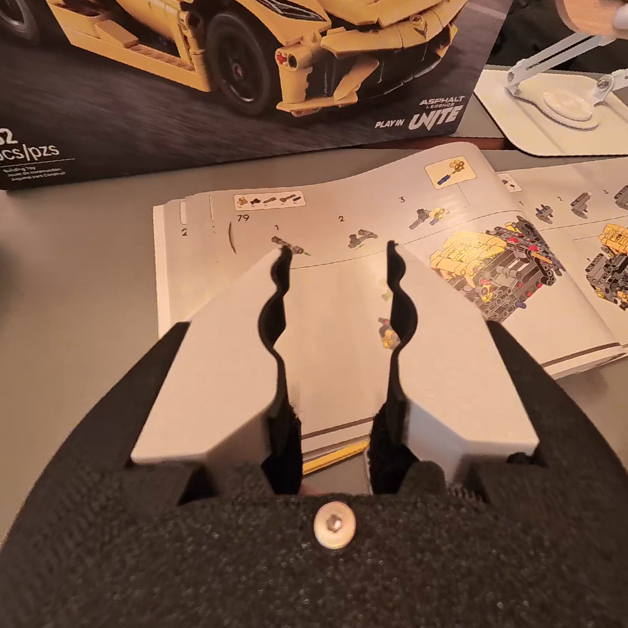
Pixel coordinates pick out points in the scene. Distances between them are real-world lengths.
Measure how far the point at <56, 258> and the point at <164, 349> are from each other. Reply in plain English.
The distance is about 195 mm.

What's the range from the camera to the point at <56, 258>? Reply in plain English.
233 mm or so.

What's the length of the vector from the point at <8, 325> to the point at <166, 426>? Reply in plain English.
Close to 198 mm.

